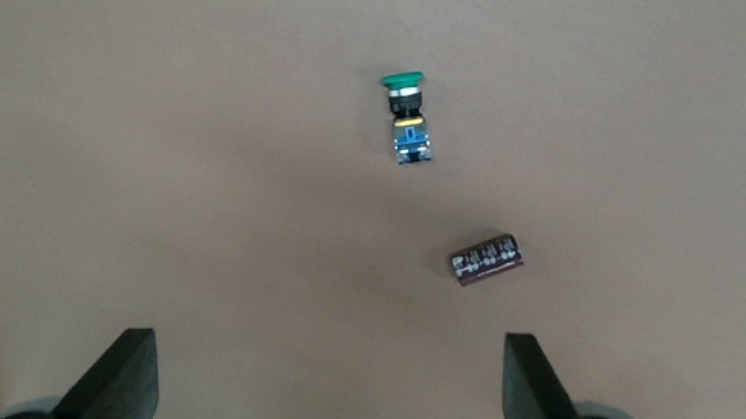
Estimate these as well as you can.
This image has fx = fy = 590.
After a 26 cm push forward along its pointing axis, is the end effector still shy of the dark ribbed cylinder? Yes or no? yes
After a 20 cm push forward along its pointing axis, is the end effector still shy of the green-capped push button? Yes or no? yes
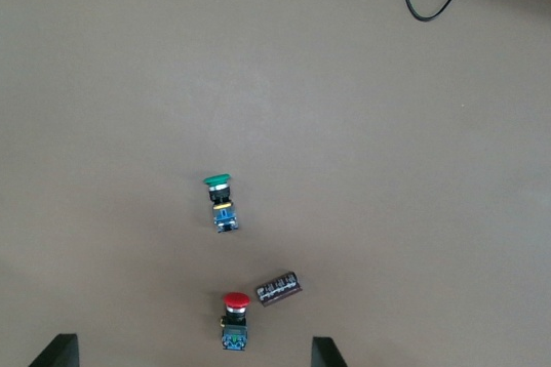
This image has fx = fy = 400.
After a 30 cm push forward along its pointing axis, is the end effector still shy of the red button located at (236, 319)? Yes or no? yes
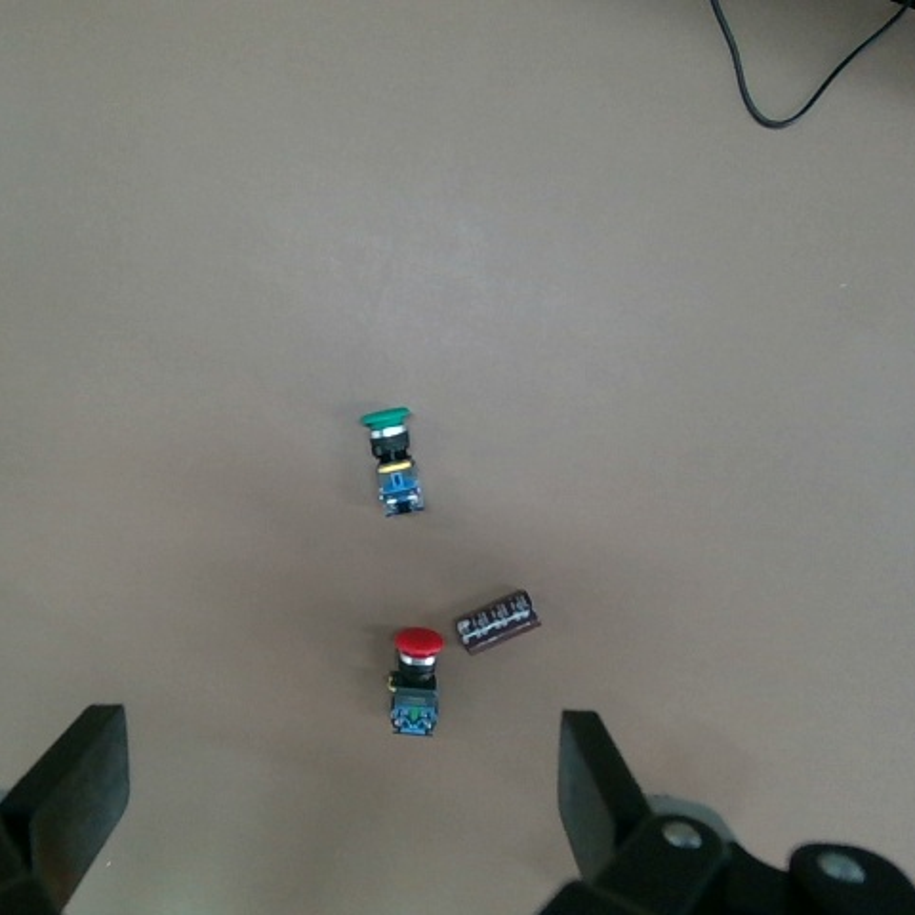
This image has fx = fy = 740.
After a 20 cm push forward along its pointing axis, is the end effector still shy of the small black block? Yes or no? yes
